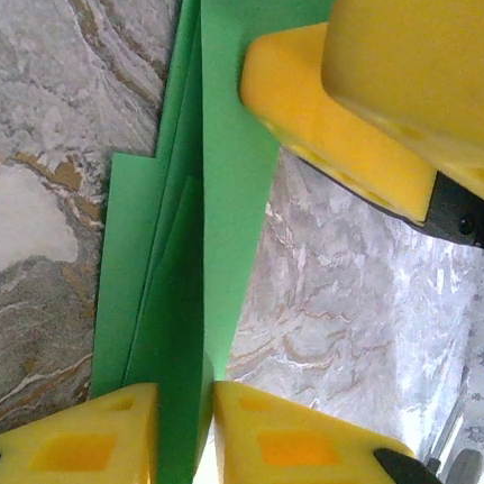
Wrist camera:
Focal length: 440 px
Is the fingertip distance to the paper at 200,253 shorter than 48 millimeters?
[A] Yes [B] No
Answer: [A] Yes
